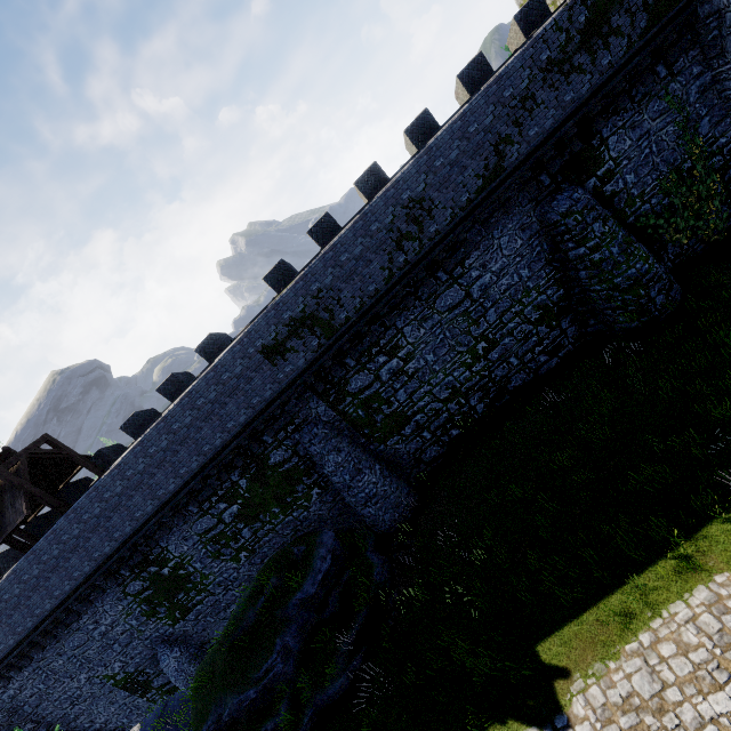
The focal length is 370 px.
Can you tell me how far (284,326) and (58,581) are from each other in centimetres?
1602

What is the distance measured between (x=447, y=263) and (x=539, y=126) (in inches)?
208

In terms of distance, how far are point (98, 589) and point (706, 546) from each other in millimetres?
23430

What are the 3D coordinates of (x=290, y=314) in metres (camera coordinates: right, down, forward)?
(-2.80, -1.90, 13.68)

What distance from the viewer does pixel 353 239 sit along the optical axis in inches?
512

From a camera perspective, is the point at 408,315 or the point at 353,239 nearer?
the point at 353,239

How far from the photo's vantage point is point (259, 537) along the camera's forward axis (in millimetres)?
17578

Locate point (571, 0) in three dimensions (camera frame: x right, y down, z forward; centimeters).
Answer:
(639, -1130, 1132)

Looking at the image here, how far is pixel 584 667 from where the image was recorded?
8328 mm

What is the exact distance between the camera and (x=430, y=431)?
54.3ft

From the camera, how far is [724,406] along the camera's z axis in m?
9.83

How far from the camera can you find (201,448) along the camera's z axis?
15.1 m

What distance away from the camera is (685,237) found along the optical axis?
14.7 meters

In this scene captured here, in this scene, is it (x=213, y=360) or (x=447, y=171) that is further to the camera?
(x=213, y=360)

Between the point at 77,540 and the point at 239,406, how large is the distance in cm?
980

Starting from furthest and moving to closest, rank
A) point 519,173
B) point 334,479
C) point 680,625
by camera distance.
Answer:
point 334,479
point 519,173
point 680,625

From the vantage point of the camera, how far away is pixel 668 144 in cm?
1349

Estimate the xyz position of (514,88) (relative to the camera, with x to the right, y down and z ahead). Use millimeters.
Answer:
(4875, -9058, 11953)

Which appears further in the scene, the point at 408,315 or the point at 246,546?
the point at 246,546

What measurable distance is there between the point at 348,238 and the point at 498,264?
19.6ft

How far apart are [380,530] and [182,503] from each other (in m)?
8.83

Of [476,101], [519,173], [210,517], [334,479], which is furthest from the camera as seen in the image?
[210,517]

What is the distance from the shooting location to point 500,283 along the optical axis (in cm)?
1461
